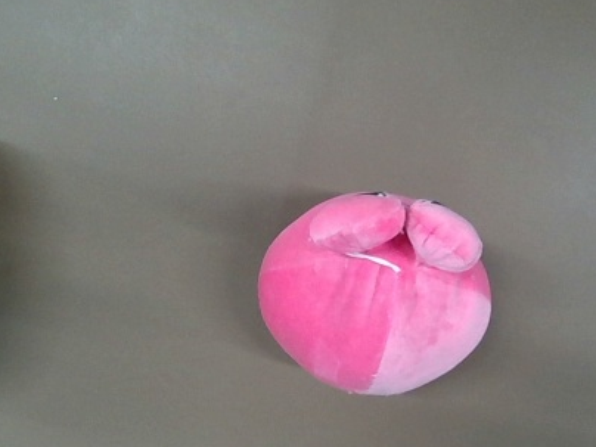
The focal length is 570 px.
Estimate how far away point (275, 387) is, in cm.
55.5
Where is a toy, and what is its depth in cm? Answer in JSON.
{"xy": [376, 283], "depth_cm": 39.3}
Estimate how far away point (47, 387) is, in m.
0.562
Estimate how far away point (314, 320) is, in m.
0.415
